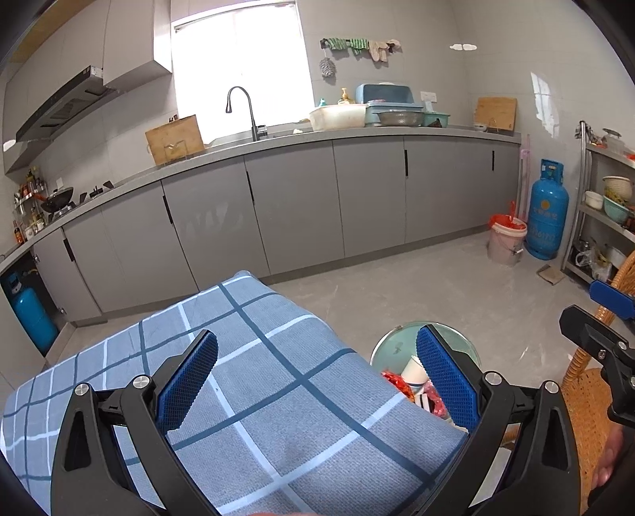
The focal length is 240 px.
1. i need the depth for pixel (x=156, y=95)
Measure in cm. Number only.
114
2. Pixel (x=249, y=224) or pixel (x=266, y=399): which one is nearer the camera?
pixel (x=266, y=399)
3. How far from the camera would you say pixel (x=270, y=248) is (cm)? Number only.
127
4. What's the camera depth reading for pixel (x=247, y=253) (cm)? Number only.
125
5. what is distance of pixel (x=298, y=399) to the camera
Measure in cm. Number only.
27
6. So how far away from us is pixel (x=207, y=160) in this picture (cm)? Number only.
98
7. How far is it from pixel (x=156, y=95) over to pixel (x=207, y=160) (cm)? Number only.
93
